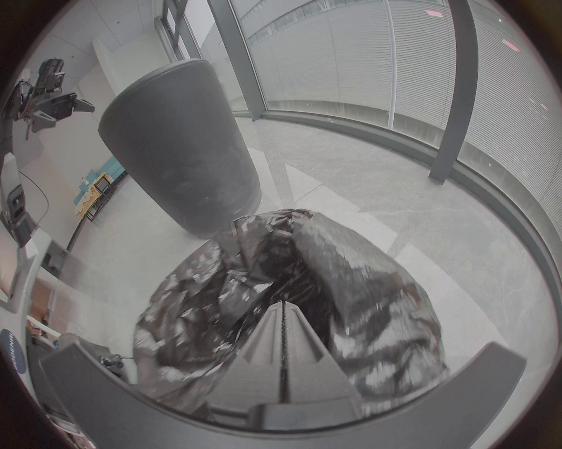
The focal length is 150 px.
> What's the as-the-crow-flies distance from the surface at (260, 126) to the surface at (297, 137)?
(1) 52.7 centimetres (2) 172.5 centimetres (3) 95.3 centimetres
1
> Out of the surface at (262, 137) and the surface at (327, 139), which one is the farther away?
(1) the surface at (262, 137) (2) the surface at (327, 139)
1
> How far does the camera sit from the surface at (351, 178)?
(1) 15.5 centimetres (2) 47.6 centimetres (3) 27.2 centimetres
2
